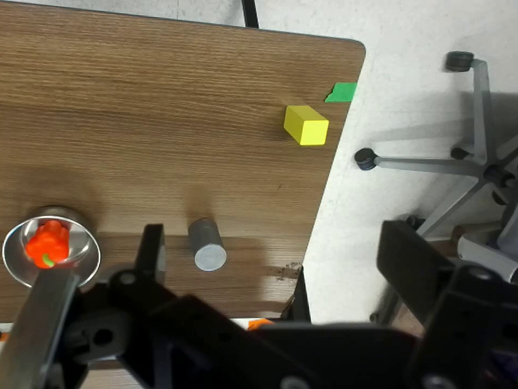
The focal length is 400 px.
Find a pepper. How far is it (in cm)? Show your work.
Pixel: (47, 245)
Edges: (32, 259), (67, 230)
Span in pixels = sqrt((67 - 32)^2 + (259 - 230)^2) = 45 px
True span ≈ 5.4 cm
Distance = focal length * true span / span in pixels = 400 * 5.4 / 45 = 48.0 cm
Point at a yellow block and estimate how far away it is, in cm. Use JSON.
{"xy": [306, 123], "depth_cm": 46.0}
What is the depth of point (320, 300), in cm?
170.6
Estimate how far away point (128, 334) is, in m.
0.113
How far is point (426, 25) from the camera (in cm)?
116.3
